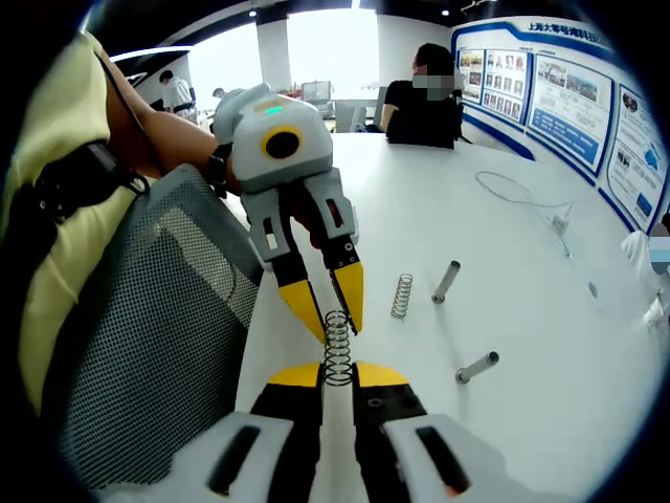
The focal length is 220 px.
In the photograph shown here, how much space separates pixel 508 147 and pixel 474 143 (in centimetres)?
93.2

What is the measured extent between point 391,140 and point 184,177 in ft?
1.974

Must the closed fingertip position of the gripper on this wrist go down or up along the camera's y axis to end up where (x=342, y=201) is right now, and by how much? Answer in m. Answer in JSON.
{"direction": "up", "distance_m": 0.106}

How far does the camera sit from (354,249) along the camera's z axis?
0.508ft

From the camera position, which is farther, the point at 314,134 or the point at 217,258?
the point at 217,258

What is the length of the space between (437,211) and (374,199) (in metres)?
0.112

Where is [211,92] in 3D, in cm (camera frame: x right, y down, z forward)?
(-262.3, -345.3, 302.3)

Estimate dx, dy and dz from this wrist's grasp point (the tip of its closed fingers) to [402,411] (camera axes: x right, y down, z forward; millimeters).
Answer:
(18, -10, -65)

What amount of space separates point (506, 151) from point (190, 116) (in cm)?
457.2

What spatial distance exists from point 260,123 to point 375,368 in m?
0.155

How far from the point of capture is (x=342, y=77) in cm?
317.2

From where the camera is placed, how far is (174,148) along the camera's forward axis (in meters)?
0.200

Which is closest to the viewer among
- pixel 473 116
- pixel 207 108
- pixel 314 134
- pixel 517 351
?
pixel 314 134

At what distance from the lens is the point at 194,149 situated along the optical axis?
209mm

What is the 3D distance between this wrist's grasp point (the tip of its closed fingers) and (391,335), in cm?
9.7

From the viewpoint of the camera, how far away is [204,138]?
212mm

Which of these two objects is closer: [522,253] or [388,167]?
[522,253]

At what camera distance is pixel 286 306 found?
0.778 feet

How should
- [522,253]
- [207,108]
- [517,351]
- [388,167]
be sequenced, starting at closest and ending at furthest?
[517,351], [522,253], [388,167], [207,108]

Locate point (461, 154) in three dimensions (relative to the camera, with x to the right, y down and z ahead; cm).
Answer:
(38.6, -33.0, 56.2)

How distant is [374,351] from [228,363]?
0.157m

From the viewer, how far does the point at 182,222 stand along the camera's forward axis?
0.620 ft

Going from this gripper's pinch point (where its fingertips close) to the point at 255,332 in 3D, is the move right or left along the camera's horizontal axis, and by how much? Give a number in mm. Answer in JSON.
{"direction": "left", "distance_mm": 92}

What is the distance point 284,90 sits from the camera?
3.379 meters

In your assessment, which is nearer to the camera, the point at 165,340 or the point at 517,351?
the point at 165,340

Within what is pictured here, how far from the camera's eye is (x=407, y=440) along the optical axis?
0.044 meters

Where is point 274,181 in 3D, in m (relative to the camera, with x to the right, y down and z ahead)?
(-0.050, -0.061, 0.160)
